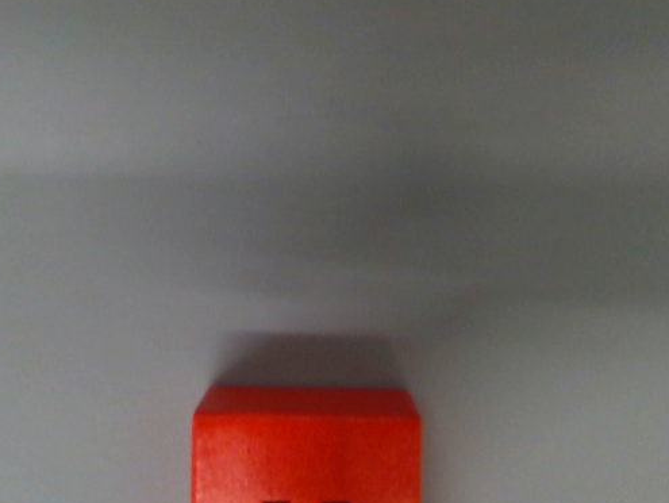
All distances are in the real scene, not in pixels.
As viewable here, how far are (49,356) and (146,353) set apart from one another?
0.021 m

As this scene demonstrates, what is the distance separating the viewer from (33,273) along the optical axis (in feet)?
0.570

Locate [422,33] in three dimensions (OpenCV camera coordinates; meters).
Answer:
(0.018, -0.045, 0.170)

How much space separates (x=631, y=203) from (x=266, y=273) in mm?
78

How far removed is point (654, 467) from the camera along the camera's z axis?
18.1 cm

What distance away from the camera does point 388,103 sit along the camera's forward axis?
0.563 feet

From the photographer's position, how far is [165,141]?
171mm

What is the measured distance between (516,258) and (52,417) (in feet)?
0.344

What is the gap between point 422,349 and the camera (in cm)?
17.7

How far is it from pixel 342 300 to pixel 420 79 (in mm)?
49

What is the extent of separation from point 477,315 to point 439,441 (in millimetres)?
28

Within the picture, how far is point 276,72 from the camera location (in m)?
0.170

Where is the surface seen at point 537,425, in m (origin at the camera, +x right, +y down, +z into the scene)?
(0.043, 0.037, 0.180)

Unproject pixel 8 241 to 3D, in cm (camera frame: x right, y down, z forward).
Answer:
(-6.9, -0.2, 17.3)

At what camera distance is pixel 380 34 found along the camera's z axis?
0.170 metres

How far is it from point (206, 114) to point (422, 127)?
45 mm

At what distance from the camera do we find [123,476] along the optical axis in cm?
17.9

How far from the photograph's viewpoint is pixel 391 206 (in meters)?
0.174
